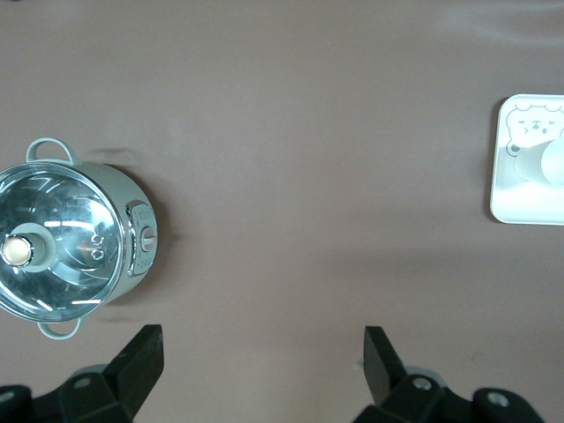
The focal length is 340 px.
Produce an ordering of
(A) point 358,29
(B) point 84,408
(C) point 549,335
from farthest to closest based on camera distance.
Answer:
(C) point 549,335
(A) point 358,29
(B) point 84,408

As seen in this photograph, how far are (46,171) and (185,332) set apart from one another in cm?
36.0

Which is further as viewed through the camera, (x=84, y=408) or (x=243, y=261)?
(x=243, y=261)

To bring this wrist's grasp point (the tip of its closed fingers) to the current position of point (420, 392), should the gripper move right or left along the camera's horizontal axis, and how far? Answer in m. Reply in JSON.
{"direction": "right", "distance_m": 0.051}

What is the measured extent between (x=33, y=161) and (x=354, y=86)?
51.7 cm

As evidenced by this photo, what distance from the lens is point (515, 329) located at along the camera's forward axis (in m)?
0.624

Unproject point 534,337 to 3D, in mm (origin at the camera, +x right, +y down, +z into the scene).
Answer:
(460, 226, 624)

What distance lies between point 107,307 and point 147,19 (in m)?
0.529

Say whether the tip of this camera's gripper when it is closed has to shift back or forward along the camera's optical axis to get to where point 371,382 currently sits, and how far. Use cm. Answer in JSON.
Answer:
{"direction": "back", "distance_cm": 2.9}

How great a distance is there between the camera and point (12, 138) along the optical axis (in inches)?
24.40

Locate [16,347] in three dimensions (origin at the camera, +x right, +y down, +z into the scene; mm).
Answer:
(-520, 256, 657)

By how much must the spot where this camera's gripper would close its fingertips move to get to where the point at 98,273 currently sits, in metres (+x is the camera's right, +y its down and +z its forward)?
(-0.280, 0.029, 0.364)

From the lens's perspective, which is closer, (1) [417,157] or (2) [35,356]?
(1) [417,157]

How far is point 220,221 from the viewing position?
24.48 inches

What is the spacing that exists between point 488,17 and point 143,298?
0.789 metres

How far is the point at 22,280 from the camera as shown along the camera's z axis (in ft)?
1.709

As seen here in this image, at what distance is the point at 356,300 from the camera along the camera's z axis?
0.628 metres

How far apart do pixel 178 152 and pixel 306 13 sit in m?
0.329

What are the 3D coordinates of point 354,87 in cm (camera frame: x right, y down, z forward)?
(12.2, -22.2, 59.3)

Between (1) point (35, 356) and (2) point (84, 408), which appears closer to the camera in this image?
(2) point (84, 408)

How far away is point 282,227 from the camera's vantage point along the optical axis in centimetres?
61.9

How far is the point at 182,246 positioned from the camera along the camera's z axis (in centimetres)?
62.8

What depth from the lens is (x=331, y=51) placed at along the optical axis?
589 mm

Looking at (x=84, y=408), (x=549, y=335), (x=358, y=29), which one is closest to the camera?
(x=84, y=408)

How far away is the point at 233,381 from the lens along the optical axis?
2.129ft

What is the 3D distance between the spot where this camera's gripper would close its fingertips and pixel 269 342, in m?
0.507

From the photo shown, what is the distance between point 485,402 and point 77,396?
118 millimetres
